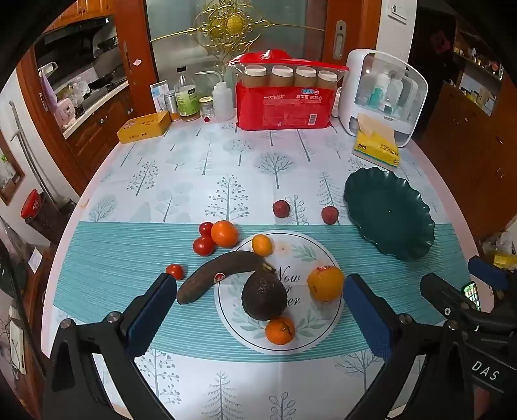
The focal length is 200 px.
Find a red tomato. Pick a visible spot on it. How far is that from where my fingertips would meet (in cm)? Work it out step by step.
Where the fingertips would meet: pixel (256, 270), depth ~ 13.1 cm
Red tomato: pixel (203, 245), depth ~ 30.1 cm
Ahead = object depth - fingertip depth = 30.1 - 13.1 = 17.0 cm
Right of the fingertips ~ -8.3 cm
Down from the fingertips ~ 0.7 cm
Total distance = sqrt(ahead**2 + right**2 + down**2) = sqrt(17.0**2 + (-8.3)**2 + 0.7**2) = 18.9 cm
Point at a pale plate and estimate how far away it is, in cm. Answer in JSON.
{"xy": [297, 253], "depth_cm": 32.0}
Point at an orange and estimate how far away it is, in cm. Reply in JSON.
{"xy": [280, 330], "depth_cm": 22.0}
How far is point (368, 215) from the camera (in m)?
0.354
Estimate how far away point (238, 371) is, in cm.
21.3
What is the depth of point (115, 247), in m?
0.319
